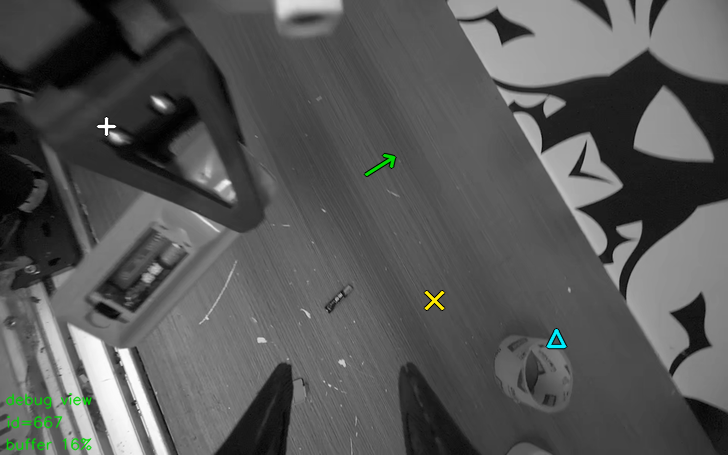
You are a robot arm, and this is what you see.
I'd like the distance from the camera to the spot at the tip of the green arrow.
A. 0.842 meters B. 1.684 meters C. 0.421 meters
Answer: C.
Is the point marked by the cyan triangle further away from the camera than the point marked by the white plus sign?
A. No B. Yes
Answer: B.
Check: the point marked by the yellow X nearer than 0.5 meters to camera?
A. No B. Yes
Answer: B.
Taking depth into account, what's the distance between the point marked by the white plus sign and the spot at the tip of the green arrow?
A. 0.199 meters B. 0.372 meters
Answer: B.
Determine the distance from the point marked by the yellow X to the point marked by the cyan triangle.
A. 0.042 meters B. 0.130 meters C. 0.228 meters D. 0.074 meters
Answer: C.
